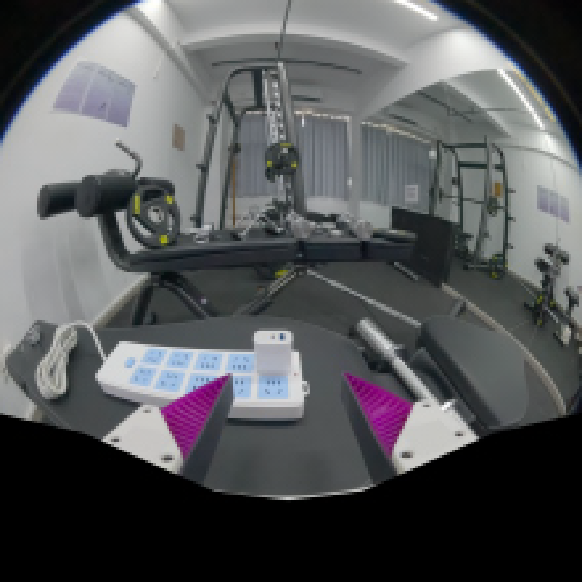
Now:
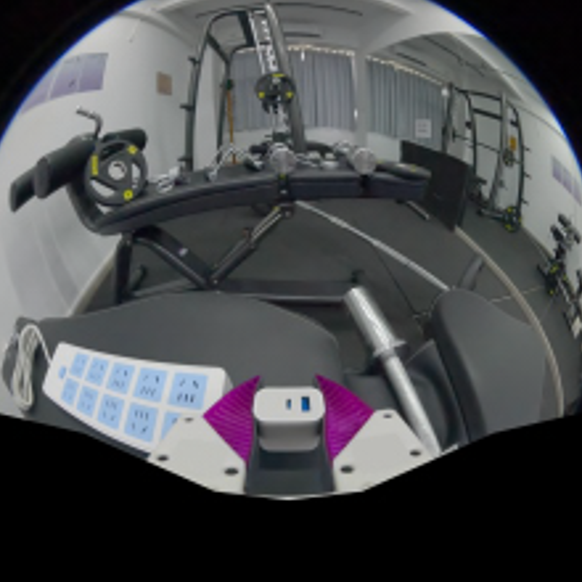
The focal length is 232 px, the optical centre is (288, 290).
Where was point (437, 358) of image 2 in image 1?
[428, 357]
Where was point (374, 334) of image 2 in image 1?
[380, 344]
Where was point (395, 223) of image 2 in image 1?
[386, 286]
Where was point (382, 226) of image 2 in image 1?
[374, 289]
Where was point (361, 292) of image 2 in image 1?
[366, 321]
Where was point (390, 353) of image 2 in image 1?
[393, 355]
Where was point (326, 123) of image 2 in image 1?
[322, 191]
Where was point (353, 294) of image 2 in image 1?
[361, 323]
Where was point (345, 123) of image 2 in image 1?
[339, 191]
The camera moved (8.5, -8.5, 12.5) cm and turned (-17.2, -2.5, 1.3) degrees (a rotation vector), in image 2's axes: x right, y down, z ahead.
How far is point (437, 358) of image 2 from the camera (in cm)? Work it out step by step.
Match in image 1: (428, 357)
Lens distortion: too large to triangulate
Estimated depth: about 26.5 cm
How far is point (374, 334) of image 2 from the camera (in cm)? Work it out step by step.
Match in image 1: (380, 344)
Lens distortion: too large to triangulate
Estimated depth: about 30.3 cm
